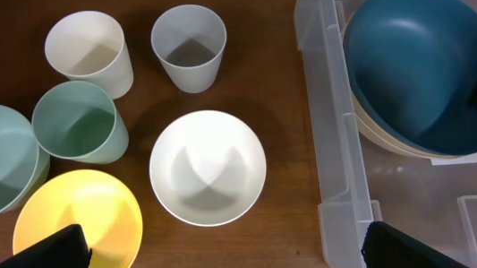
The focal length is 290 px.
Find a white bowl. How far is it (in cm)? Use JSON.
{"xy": [207, 167], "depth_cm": 34.4}
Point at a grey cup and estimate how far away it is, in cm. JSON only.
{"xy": [188, 46], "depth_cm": 36.5}
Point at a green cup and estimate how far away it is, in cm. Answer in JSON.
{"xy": [77, 122], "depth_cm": 32.9}
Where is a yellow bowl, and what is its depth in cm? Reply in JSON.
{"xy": [96, 203], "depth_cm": 32.4}
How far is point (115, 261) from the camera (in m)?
0.304
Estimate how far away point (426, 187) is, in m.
0.348
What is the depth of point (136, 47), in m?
0.386
